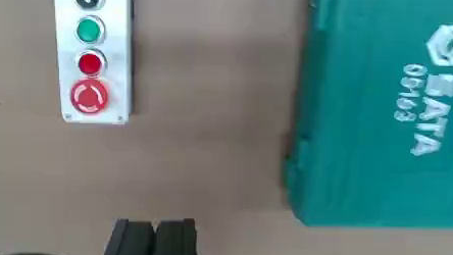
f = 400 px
If y coordinates were measured upward from the bottom edge of the photo, which of the green button at pixel [90, 28] or the red emergency stop button at pixel [90, 97] would have the larger y?
[A] the red emergency stop button
[B] the green button

[B]

If you stood opposite the camera facing the lens, which side is the green button at pixel [90, 28] on, left or right?
[A] right
[B] left

[A]

